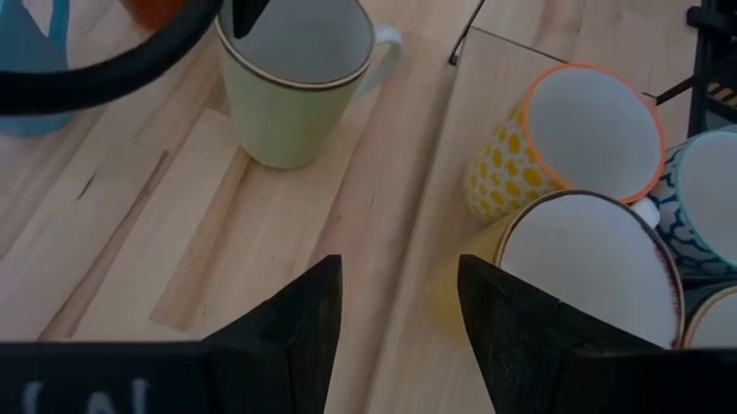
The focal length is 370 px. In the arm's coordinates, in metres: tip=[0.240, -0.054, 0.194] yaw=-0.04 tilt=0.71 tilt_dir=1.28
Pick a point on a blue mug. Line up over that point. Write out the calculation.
Blue mug: pixel (31, 51)
Spot straight below the gripper: (331, 317)
Error right in the picture ~ -0.215 m
Error up in the picture ~ 0.165 m
Picture right, in the arm's axes = (cos(yaw), sin(yaw)) = (cos(-0.04), sin(-0.04)) = (0.999, -0.040)
Picture up, in the arm's axes = (-sin(yaw), cos(yaw)) = (0.040, 0.999)
Move = error right * picture right + error up * picture up = -0.215 * (0.999, -0.040) + 0.165 * (0.040, 0.999) = (-0.208, 0.173) m
New position = tip + move = (0.240, -0.054) + (-0.208, 0.173) = (0.032, 0.119) m
Distance to move = sqrt((-0.208)**2 + 0.173**2) = 0.271 m
Lined up already (within 0.02 m)? 0.271 >= 0.02, so no
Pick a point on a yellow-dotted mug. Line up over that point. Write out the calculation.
Yellow-dotted mug: pixel (577, 139)
Spot straight below the gripper: (331, 317)
Error right in the picture ~ 0.120 m
Error up in the picture ~ 0.091 m
Picture right, in the arm's axes = (cos(yaw), sin(yaw)) = (cos(-0.04), sin(-0.04)) = (0.999, -0.040)
Picture up, in the arm's axes = (-sin(yaw), cos(yaw)) = (0.040, 0.999)
Move = error right * picture right + error up * picture up = 0.120 * (0.999, -0.040) + 0.091 * (0.040, 0.999) = (0.124, 0.086) m
New position = tip + move = (0.240, -0.054) + (0.124, 0.086) = (0.364, 0.032) m
Distance to move = sqrt(0.124**2 + 0.086**2) = 0.151 m
Lined up already (within 0.02 m)? 0.151 >= 0.02, so no
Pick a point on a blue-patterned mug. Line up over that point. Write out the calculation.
Blue-patterned mug: pixel (692, 196)
Spot straight below the gripper: (331, 317)
Error right in the picture ~ 0.184 m
Error up in the picture ~ 0.058 m
Picture right, in the arm's axes = (cos(yaw), sin(yaw)) = (cos(-0.04), sin(-0.04)) = (0.999, -0.040)
Picture up, in the arm's axes = (-sin(yaw), cos(yaw)) = (0.040, 0.999)
Move = error right * picture right + error up * picture up = 0.184 * (0.999, -0.040) + 0.058 * (0.040, 0.999) = (0.186, 0.051) m
New position = tip + move = (0.240, -0.054) + (0.186, 0.051) = (0.426, -0.003) m
Distance to move = sqrt(0.186**2 + 0.051**2) = 0.193 m
Lined up already (within 0.02 m)? 0.193 >= 0.02, so no
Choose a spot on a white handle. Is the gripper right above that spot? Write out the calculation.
White handle: pixel (640, 211)
Spot straight below the gripper: (331, 317)
Error right in the picture ~ 0.144 m
Error up in the picture ~ 0.047 m
Picture right, in the arm's axes = (cos(yaw), sin(yaw)) = (cos(-0.04), sin(-0.04)) = (0.999, -0.040)
Picture up, in the arm's axes = (-sin(yaw), cos(yaw)) = (0.040, 0.999)
Move = error right * picture right + error up * picture up = 0.144 * (0.999, -0.040) + 0.047 * (0.040, 0.999) = (0.146, 0.041) m
New position = tip + move = (0.240, -0.054) + (0.146, 0.041) = (0.386, -0.013) m
Distance to move = sqrt(0.146**2 + 0.041**2) = 0.152 m
Lined up (within 0.02 m)? 0.152 >= 0.02, so no
